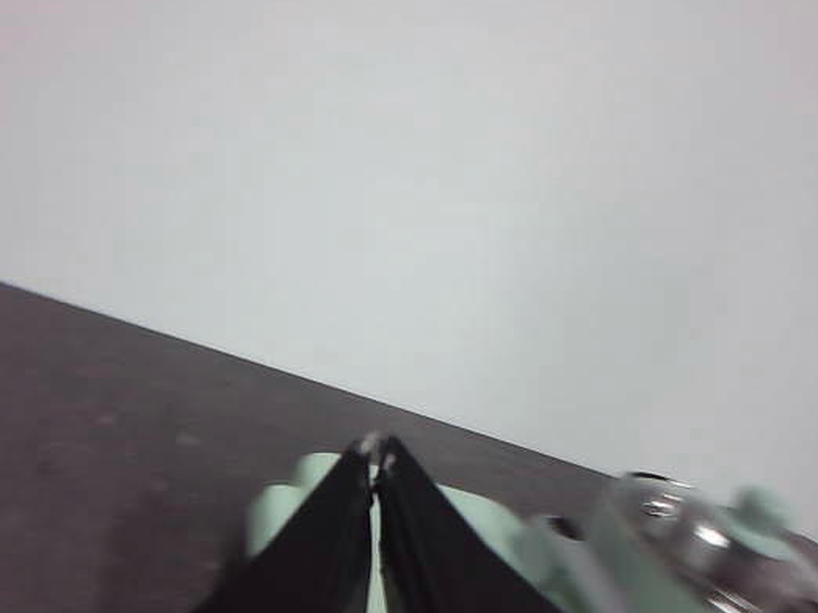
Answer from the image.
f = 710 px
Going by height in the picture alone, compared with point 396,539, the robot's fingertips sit higher.
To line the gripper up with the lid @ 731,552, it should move 8 inches right and 9 inches down.
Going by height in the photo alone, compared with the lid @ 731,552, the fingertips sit higher.
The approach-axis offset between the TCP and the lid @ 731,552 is 9 inches.
